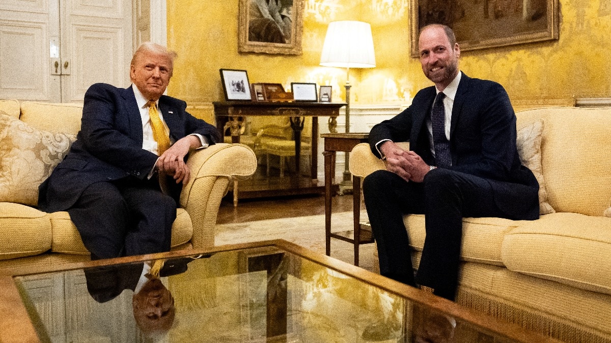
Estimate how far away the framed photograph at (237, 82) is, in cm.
554.3
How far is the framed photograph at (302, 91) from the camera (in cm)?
591.8
